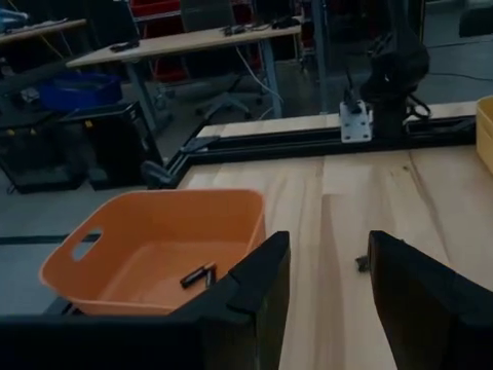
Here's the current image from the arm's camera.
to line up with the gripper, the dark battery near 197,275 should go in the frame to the right.
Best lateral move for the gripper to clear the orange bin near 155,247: right.
